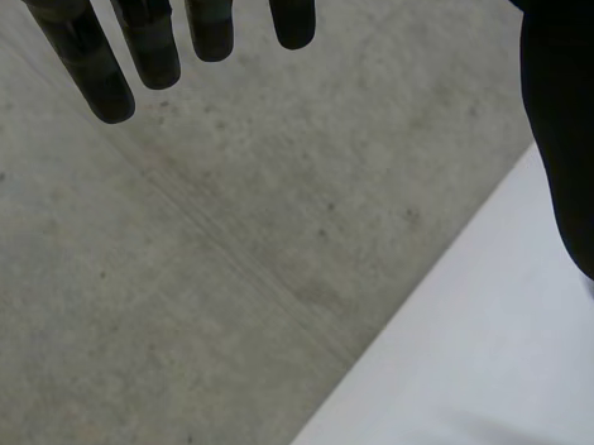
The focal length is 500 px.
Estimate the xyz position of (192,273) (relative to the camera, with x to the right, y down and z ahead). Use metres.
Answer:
(-0.134, 0.066, 0.639)

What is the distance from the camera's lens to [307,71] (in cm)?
72.3

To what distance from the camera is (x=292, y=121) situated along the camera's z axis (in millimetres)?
705

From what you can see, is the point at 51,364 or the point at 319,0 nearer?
the point at 51,364

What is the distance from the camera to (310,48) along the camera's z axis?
28.73 inches

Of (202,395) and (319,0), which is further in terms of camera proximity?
(319,0)

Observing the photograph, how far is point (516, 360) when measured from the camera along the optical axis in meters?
0.36

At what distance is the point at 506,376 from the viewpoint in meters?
0.36

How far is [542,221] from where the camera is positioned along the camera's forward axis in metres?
0.51

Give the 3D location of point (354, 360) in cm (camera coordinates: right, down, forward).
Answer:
(7.7, 18.7, 66.3)

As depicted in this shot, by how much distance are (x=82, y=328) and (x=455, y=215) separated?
531 mm

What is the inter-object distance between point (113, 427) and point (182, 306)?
0.16m

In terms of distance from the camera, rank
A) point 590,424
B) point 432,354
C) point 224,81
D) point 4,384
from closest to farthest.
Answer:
1. point 590,424
2. point 432,354
3. point 4,384
4. point 224,81

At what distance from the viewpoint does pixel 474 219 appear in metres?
0.73

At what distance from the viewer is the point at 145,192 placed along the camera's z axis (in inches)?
25.39

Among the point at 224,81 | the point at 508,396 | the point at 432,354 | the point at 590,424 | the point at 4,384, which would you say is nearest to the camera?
the point at 590,424

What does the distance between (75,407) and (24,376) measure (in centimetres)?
6.9

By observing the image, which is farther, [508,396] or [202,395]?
[202,395]

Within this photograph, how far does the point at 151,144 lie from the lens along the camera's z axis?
0.66 metres

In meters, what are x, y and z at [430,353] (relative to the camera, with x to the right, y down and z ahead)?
(0.134, 0.132, 0.494)

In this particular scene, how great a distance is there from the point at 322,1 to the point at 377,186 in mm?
292

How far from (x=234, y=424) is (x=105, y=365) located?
173mm

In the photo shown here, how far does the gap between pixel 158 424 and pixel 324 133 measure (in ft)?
1.45
